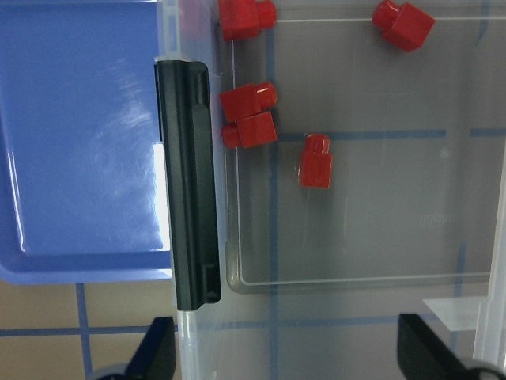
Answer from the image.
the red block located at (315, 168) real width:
3.3 centimeters.
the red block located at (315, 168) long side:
5.7 centimeters.
